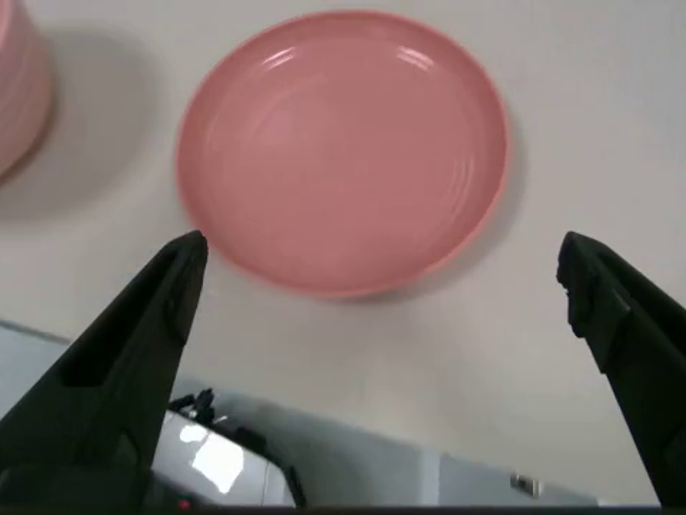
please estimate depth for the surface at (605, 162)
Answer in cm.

23.7 cm.

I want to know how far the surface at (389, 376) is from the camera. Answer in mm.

211 mm.

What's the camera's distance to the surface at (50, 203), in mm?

265 mm.

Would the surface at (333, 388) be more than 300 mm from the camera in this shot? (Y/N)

N.

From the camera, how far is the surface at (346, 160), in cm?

25.5 cm.

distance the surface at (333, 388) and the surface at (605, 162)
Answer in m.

0.178 m.

